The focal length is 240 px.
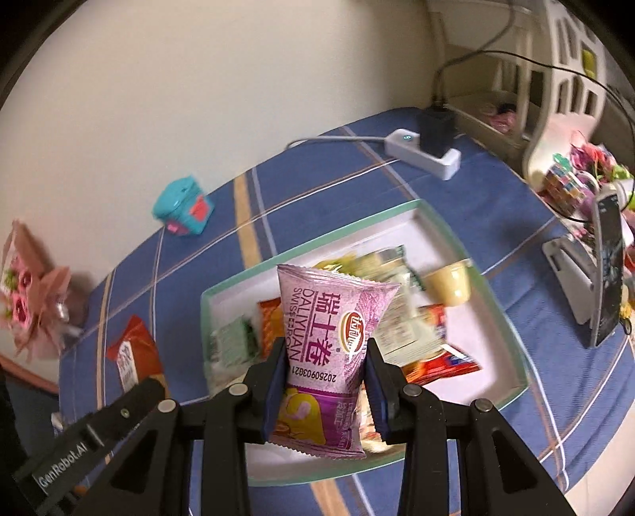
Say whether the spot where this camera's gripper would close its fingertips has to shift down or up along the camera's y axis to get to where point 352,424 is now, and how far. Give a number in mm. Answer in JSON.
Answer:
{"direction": "down", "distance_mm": 31}

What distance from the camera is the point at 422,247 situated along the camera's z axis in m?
0.257

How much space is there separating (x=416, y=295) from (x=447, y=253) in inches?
2.35

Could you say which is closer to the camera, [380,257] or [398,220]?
[380,257]

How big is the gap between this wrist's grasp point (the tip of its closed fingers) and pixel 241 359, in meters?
0.130

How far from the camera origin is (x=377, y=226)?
27.2 centimetres

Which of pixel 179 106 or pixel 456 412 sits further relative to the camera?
pixel 179 106

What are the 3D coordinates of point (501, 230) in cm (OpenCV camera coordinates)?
(22.1, -6.0, 23.7)

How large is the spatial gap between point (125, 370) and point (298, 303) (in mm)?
137

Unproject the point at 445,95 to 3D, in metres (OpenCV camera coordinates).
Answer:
(0.273, -0.407, 0.376)

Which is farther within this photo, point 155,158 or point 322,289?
point 155,158

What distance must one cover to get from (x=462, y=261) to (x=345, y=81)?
39.9 cm

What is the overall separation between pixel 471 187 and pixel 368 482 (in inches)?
14.64

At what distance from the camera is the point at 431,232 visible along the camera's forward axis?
0.843 feet

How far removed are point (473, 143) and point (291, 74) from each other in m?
0.339

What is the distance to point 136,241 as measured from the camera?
44.8 centimetres

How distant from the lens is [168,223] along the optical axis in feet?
1.173

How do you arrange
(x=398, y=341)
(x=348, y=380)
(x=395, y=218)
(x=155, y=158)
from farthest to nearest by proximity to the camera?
(x=155, y=158), (x=395, y=218), (x=398, y=341), (x=348, y=380)

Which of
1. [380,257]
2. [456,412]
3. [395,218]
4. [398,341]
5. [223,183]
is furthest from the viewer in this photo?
[223,183]

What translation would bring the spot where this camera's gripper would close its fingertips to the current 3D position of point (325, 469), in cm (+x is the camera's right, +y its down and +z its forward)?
(0.2, 14.0, 4.7)

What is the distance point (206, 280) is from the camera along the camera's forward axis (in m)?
0.328

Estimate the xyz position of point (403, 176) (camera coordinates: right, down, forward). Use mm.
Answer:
(118, -147, 316)

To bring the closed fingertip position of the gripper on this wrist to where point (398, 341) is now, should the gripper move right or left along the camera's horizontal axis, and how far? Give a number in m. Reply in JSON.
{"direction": "right", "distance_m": 0.053}

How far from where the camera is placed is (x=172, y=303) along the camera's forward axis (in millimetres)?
330

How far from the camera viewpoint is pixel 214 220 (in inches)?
15.33

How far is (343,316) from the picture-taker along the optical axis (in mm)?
102

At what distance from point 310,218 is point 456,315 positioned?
217mm
